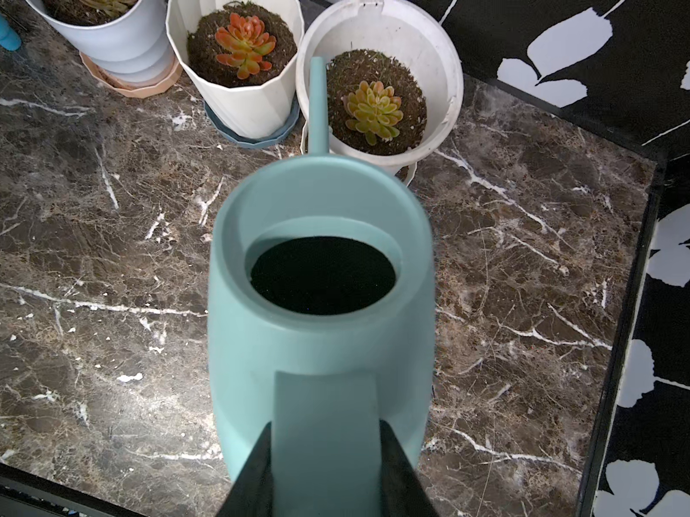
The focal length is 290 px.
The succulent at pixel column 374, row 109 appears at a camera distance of 32 cm.
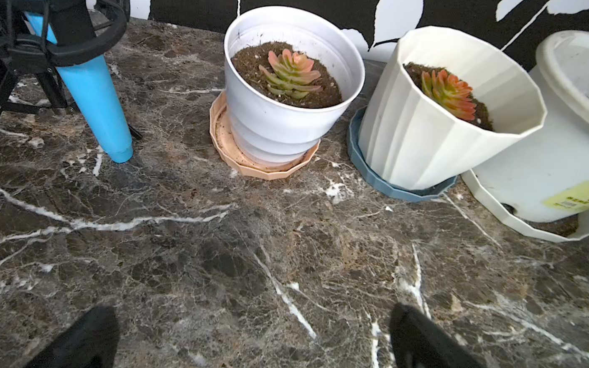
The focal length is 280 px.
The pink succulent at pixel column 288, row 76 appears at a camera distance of 26 cm.
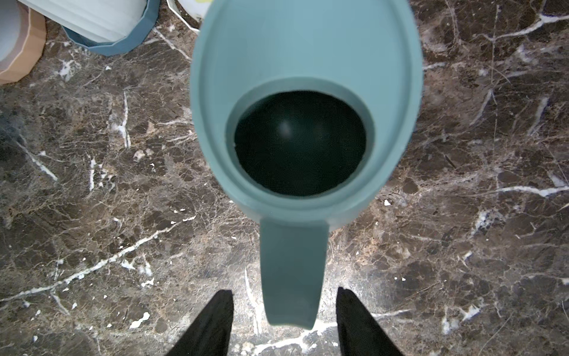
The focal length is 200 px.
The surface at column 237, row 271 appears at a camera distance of 24 cm.
